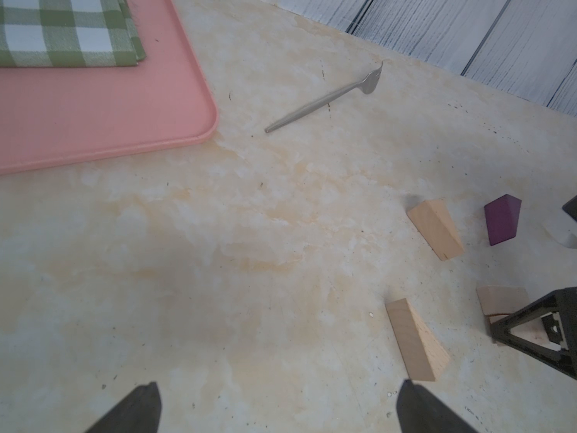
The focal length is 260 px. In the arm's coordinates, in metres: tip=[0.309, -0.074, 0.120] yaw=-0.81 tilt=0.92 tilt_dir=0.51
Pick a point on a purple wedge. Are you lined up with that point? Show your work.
Purple wedge: pixel (501, 219)
Spot straight below the gripper: (224, 376)
Error right in the picture ≈ 0.326 m
Error up in the picture ≈ 0.158 m
Picture right, in the arm's axes = (cos(yaw), sin(yaw)) = (cos(-0.81), sin(-0.81)) = (0.689, -0.724)
Picture up, in the arm's axes = (-sin(yaw), cos(yaw)) = (0.724, 0.689)
Move = error right · picture right + error up · picture up = 0.326 · (0.689, -0.724) + 0.158 · (0.724, 0.689) = (0.339, -0.127) m
Target = tip + move = (0.309, -0.074) + (0.339, -0.127) = (0.648, -0.201) m
Distance to move = √(0.339² + (-0.127)²) = 0.362 m
Lined up (within 0.02 m)? 0.362 ≥ 0.02, so no
